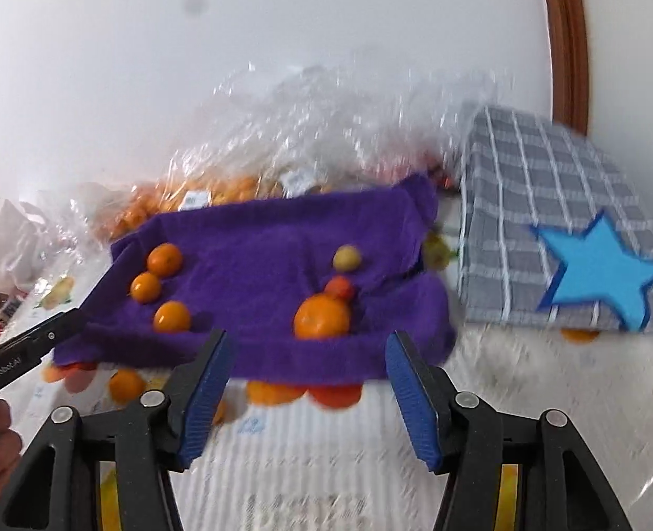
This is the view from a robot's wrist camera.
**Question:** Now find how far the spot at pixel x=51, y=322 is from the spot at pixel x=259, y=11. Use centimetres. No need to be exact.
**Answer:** Roughly 49 cm.

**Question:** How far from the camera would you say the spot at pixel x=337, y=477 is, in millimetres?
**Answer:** The depth is 160 mm.

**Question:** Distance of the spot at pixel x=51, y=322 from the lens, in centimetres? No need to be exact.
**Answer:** 17 cm or so.

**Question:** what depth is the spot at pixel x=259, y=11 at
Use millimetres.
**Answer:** The spot at pixel x=259, y=11 sits about 372 mm away.

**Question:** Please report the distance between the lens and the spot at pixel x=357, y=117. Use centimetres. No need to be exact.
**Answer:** The depth is 39 cm.

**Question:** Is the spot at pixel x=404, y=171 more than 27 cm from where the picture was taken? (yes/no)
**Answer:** yes

